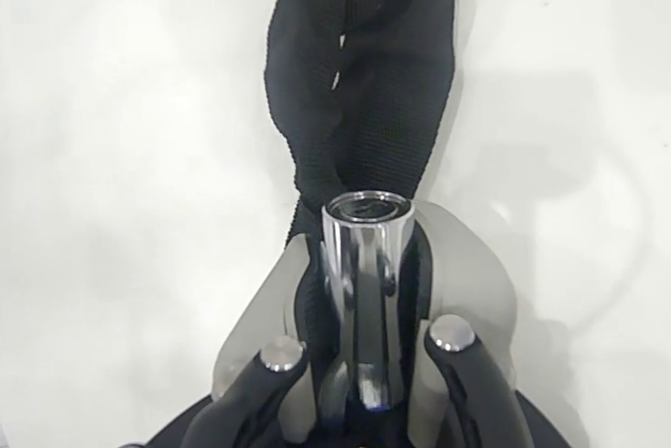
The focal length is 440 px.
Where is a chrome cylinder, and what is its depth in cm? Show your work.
Position in the image: (361, 234)
Edge pixels: (362, 407), (369, 190)
Span in the image = √((369 − 362)² + (407 − 190)²) = 217 px
Actual span ≈ 5.4 cm
Distance = focal length × actual span / span in the image = 440 × 5.4 / 217 = 10.9 cm
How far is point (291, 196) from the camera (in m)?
0.15
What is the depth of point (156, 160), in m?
0.17
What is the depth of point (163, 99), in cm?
16.5
